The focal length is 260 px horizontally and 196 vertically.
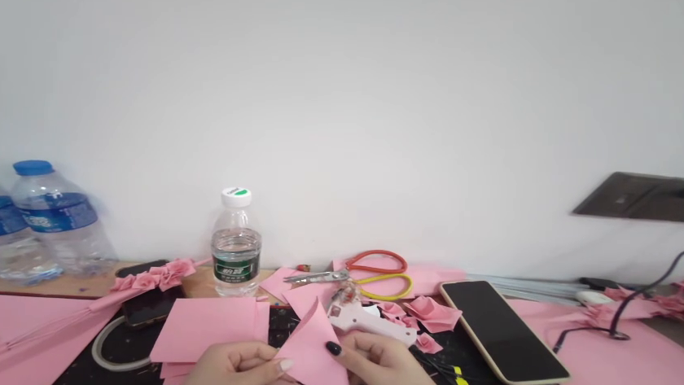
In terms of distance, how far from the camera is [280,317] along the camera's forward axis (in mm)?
324

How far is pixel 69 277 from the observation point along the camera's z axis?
12.35 inches

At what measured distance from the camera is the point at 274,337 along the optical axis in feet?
0.956

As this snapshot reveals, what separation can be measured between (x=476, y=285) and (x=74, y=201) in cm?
59.2

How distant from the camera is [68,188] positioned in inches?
11.75

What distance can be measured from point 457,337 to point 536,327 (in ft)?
0.396

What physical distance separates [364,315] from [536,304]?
0.305 metres

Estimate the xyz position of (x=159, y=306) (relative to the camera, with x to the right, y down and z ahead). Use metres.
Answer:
(-0.263, 0.218, 0.314)

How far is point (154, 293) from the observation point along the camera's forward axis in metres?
0.310

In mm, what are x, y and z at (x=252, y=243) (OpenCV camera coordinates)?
(-113, 84, 303)

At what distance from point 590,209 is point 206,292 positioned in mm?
598

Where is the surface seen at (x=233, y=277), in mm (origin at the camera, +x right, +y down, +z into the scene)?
(-142, 146, 303)

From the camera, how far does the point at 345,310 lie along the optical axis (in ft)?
1.069

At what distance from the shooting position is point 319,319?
0.800 feet

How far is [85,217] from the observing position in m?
0.291

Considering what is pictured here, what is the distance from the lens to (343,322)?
0.309 m

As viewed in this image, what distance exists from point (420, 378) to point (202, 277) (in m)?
0.344
